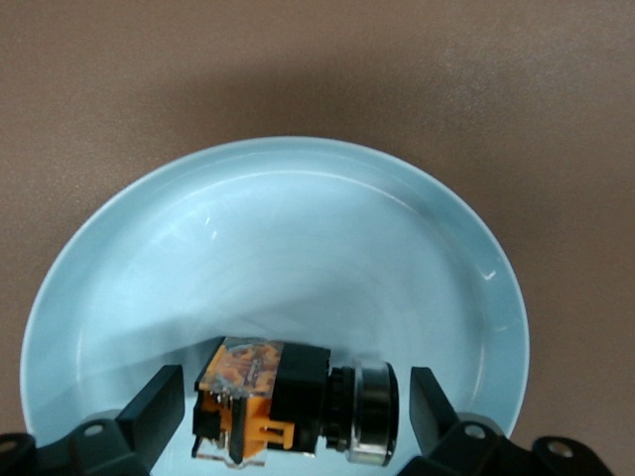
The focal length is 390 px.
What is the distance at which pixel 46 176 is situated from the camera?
0.131 m

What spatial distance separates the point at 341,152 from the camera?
12.5 centimetres

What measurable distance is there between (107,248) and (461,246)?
124mm

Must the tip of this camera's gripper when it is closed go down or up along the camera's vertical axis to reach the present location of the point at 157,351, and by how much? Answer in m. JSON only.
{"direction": "up", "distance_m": 0.021}

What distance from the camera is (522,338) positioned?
0.488ft

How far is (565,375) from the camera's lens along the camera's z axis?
178mm

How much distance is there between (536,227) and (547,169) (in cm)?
2.4

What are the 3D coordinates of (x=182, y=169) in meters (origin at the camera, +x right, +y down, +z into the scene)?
(-0.044, -0.023, 0.121)

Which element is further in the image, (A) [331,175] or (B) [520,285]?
(B) [520,285]

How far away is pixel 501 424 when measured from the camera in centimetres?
15.8

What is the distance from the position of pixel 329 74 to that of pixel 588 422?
20.2 cm

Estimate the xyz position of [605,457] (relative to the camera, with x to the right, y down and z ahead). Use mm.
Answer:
(143, 108, 192)

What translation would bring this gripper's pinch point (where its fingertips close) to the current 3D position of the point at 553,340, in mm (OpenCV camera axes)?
(116, -18, 8)

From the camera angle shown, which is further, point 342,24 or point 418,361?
point 418,361

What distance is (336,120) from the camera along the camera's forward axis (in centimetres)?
13.9

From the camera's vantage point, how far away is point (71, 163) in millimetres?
132

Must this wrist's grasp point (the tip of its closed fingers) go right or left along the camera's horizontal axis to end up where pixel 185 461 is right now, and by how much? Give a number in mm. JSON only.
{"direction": "left", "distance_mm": 45}

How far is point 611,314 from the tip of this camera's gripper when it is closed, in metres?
0.146

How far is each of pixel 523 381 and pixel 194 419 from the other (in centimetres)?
12.4

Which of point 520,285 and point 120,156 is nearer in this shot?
point 120,156

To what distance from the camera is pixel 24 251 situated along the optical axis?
13.6cm

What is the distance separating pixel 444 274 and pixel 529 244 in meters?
0.043

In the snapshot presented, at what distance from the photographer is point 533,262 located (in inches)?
6.38

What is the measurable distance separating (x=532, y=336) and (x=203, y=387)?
0.141 m

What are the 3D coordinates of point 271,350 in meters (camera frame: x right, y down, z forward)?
(-0.018, 0.040, 0.143)
